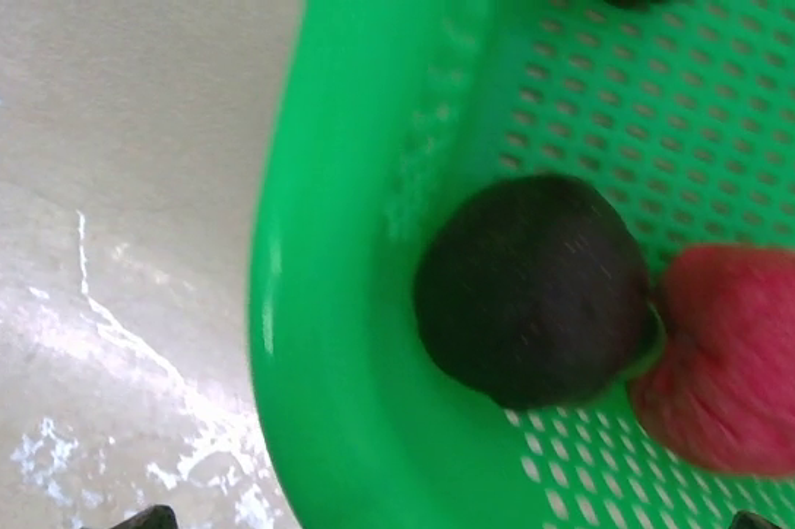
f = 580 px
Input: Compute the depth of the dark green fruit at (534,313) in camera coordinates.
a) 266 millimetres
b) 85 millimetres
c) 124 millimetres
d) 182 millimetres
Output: c) 124 millimetres
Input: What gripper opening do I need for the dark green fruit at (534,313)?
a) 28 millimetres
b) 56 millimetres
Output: b) 56 millimetres
